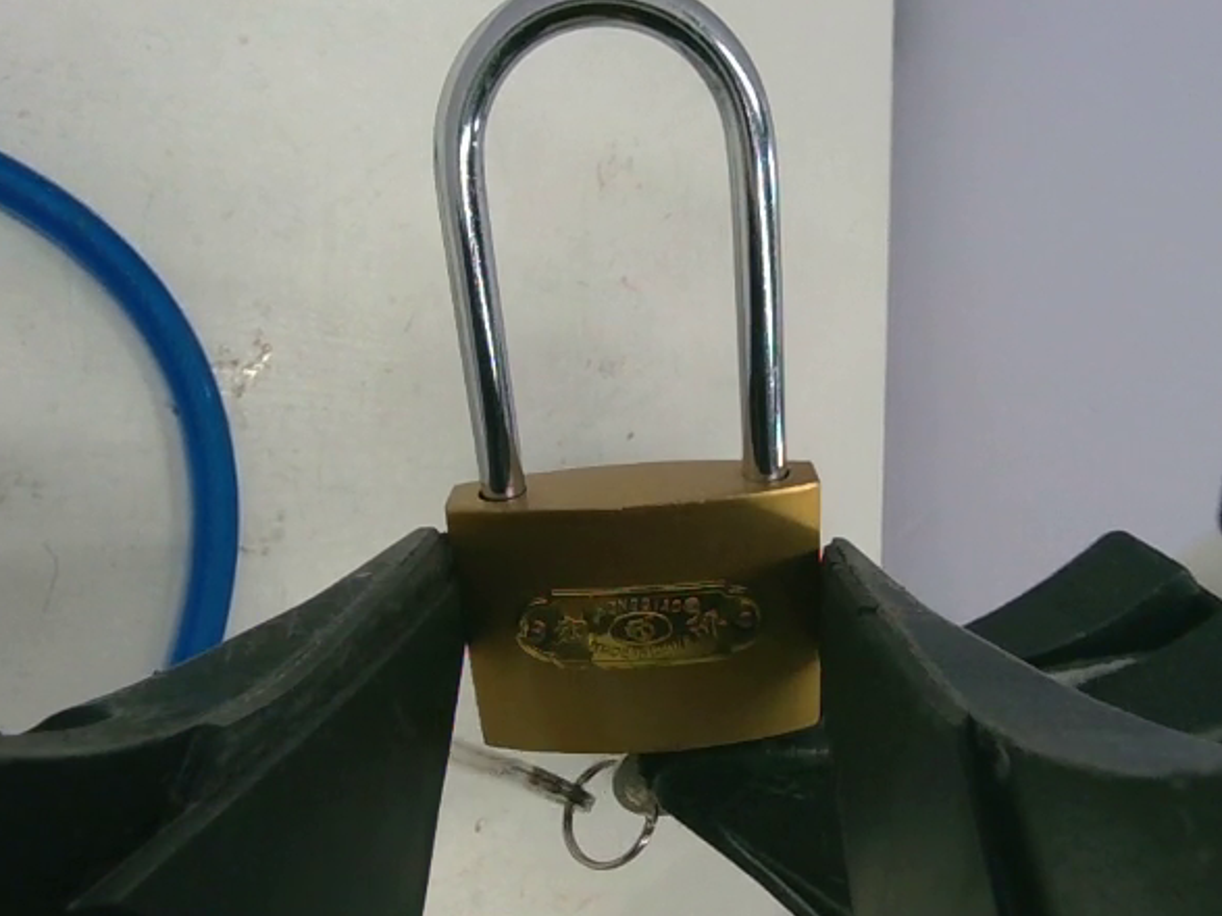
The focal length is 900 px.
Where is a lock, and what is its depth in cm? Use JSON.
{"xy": [638, 567], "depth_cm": 13.5}
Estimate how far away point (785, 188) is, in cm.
55.5
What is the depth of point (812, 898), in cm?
16.1
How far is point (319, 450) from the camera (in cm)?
30.3
